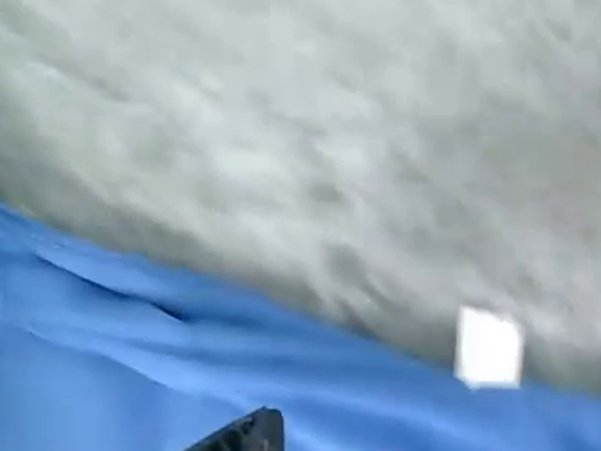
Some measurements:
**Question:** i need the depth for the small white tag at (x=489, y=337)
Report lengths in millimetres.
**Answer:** ~168 mm.

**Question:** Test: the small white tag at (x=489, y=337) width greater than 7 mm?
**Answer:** Yes.

